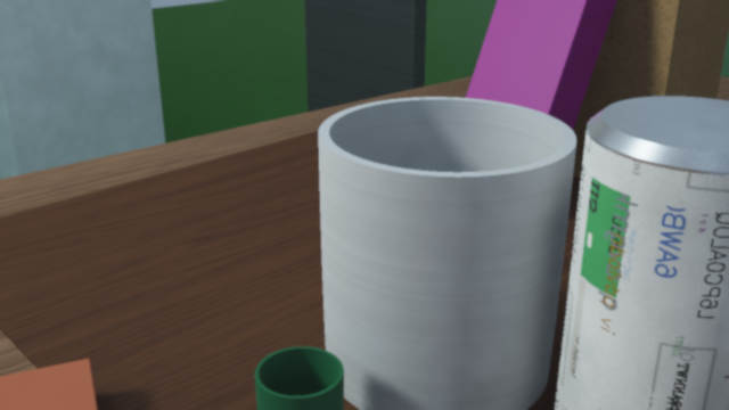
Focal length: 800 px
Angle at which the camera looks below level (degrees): 23
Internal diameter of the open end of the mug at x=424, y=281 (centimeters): 8.7
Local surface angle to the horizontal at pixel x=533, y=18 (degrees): 65
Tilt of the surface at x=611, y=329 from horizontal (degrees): 90
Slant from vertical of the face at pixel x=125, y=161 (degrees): 90
